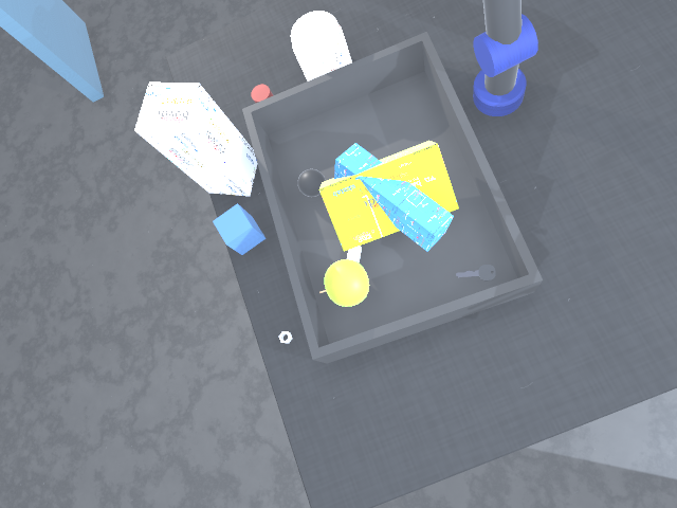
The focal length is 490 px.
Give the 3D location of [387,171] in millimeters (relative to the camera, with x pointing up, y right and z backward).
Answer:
(108, 65, -651)

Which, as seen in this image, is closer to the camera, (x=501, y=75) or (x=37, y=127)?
(x=501, y=75)

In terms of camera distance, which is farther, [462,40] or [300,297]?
[462,40]

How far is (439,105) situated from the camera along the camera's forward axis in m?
0.77

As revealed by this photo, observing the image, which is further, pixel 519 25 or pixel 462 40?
pixel 462 40

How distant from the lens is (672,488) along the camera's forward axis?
115.9 cm

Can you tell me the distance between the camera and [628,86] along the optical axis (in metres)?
0.71

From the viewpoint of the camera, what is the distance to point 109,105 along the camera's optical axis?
187.9cm

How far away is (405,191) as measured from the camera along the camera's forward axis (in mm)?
646

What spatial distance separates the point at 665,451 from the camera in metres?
1.18

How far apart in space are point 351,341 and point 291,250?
15.3 cm

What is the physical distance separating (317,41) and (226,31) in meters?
0.27

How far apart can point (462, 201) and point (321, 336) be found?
0.28 m

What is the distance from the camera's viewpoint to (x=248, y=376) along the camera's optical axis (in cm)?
146.4

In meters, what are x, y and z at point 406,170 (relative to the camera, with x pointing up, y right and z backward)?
(0.109, 0.090, -0.650)

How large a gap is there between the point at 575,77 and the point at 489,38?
0.647ft

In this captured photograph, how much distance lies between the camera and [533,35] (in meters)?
0.62
